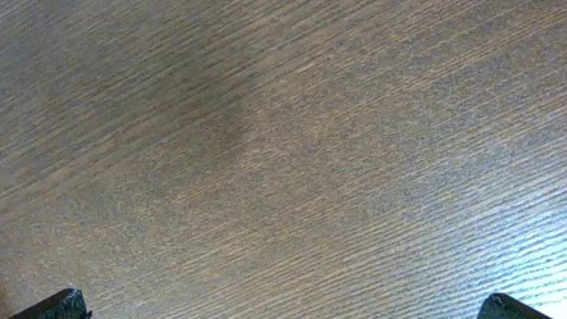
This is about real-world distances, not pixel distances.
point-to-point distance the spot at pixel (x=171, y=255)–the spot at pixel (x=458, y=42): 0.183 meters
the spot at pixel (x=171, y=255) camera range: 0.226 meters
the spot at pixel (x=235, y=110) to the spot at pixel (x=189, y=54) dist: 0.040 meters
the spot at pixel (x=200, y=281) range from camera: 0.223 meters
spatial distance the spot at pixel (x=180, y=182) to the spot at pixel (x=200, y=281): 0.054 meters
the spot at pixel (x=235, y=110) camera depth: 0.219 meters
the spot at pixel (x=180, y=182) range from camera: 0.224 meters
